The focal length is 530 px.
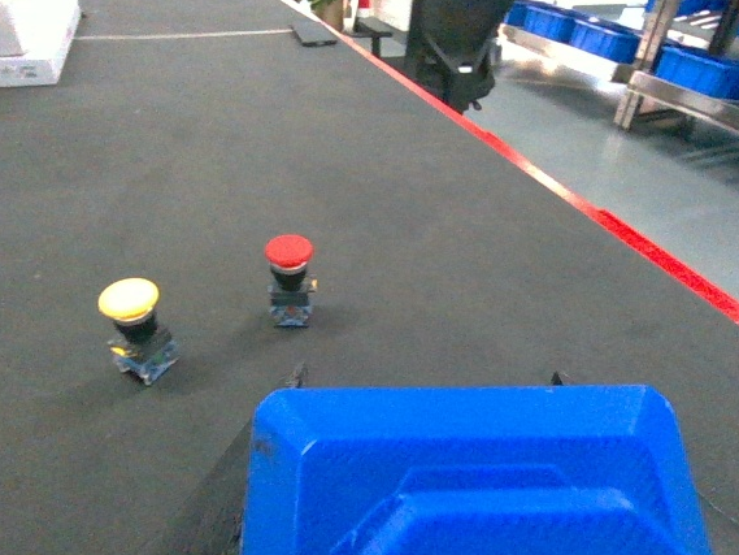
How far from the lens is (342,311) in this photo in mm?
492

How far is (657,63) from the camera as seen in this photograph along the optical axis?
110.17 inches

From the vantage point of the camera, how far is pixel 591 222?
2.157ft

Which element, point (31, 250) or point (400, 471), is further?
point (31, 250)

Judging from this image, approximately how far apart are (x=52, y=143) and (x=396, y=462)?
33.64 inches

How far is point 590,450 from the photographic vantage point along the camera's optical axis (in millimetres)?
65

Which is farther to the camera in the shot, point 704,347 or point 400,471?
point 704,347

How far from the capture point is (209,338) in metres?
0.454

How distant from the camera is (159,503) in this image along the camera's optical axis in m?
0.337

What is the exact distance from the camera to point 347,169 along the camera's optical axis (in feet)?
2.427

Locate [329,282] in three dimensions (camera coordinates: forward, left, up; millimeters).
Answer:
(525, 40, -5)

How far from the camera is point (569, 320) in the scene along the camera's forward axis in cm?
50.0

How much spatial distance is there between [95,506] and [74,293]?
0.233 meters

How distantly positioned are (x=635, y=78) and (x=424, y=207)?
2759 millimetres

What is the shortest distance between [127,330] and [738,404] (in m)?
0.486

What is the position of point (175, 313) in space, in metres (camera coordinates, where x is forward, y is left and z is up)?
(0.477, 0.174, -0.033)

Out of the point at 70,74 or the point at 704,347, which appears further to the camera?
the point at 70,74
